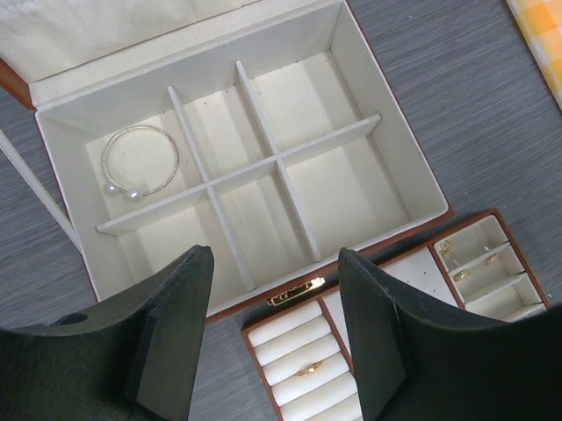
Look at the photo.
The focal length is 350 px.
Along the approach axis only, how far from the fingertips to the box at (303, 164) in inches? 5.0 inches.
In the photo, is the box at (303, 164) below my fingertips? No.
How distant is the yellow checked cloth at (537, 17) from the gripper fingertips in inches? roughly 13.2 inches
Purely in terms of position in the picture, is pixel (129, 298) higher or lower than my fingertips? Pixel (129, 298) is lower in the picture.
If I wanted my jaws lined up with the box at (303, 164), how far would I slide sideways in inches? Close to 0.9 inches to the right.
